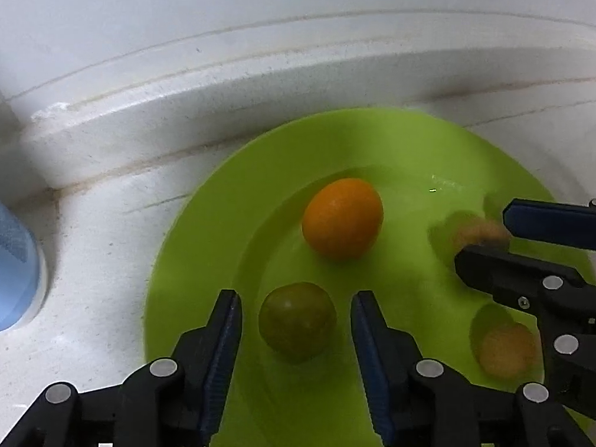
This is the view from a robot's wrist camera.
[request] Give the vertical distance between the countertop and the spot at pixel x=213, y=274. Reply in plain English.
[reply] The spot at pixel x=213, y=274 is 0.6 inches above the countertop.
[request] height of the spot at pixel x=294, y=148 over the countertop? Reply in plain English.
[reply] The spot at pixel x=294, y=148 is 0.8 inches above the countertop.
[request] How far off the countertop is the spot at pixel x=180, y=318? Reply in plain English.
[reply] Relative to the countertop, the height of the spot at pixel x=180, y=318 is 0.7 inches.
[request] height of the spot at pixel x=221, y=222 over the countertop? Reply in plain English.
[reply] Relative to the countertop, the height of the spot at pixel x=221, y=222 is 0.7 inches.
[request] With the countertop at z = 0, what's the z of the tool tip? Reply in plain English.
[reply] To bring its tips level with the countertop, the hand must descend 1.0 inches.
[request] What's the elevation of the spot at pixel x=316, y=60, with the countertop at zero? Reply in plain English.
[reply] Measured up from the countertop, the spot at pixel x=316, y=60 is at 1.7 inches.
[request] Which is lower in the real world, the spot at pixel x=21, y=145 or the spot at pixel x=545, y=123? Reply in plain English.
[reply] Of the spot at pixel x=21, y=145 and the spot at pixel x=545, y=123, the spot at pixel x=545, y=123 is lower.
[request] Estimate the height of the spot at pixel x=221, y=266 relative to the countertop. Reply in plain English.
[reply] The spot at pixel x=221, y=266 is 0.6 inches above the countertop.
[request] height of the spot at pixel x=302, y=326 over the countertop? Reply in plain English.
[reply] The spot at pixel x=302, y=326 is 1.1 inches above the countertop.
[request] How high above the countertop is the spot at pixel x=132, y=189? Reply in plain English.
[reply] Relative to the countertop, the height of the spot at pixel x=132, y=189 is 0.0 inches.
